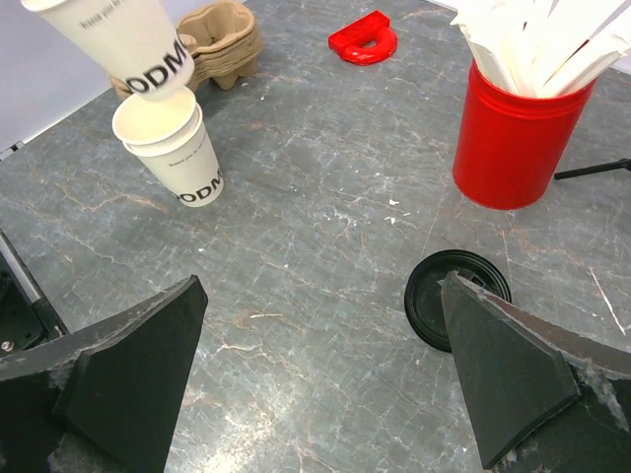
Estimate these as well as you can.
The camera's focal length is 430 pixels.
Looking at point 253,116 and the standing paper cup at 172,148, the camera sits closer to the standing paper cup at 172,148.
Seen from the camera, the black lid at 428,296 lies at a depth of 39 cm.
The distance between the lens and point 613,371 is 7 cm.
Looking at point 221,249 and point 24,139, what sits nearer the lens is point 221,249.
A straight line from point 24,139 to point 253,116 would be 42 cm long.
The direct distance between the black lid at 428,296 and the standing paper cup at 172,148 works out to 29 cm.
Point 352,152 lies at roughly 54 cm from the camera.
As the crow flies, point 352,152 to point 35,235 is 42 cm.
